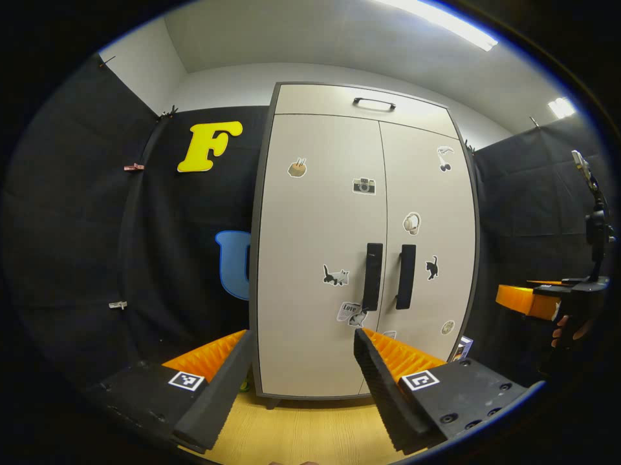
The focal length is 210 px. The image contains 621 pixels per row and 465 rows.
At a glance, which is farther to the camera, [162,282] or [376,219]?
[162,282]

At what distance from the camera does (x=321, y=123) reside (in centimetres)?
40.6

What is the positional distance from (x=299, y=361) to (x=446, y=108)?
2.860ft

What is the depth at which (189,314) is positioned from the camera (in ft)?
2.297

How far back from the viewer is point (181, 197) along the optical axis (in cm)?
71.4

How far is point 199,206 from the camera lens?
726 mm

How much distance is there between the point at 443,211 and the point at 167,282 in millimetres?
973

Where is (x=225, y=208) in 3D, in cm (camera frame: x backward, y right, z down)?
(-74.0, -32.5, -10.4)

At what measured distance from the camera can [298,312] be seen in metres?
0.379

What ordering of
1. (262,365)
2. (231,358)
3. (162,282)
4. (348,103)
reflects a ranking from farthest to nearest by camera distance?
(162,282) > (348,103) > (262,365) > (231,358)

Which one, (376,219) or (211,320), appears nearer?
(376,219)

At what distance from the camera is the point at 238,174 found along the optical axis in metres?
0.763

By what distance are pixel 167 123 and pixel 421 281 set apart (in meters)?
1.255

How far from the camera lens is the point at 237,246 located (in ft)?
2.399

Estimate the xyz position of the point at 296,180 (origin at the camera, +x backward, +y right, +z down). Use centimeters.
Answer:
(-39.3, -2.7, -11.6)

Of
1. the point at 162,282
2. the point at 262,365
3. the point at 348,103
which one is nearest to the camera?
the point at 262,365

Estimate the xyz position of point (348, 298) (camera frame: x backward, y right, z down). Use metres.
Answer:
(-0.382, 0.076, 0.146)

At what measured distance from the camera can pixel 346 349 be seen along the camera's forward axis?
38.0 cm

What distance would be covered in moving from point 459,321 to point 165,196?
110.5cm

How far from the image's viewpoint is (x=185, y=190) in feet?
2.363

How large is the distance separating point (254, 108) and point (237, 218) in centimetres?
62.9

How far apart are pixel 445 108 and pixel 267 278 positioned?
0.724 m

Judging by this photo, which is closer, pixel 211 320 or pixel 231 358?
pixel 231 358
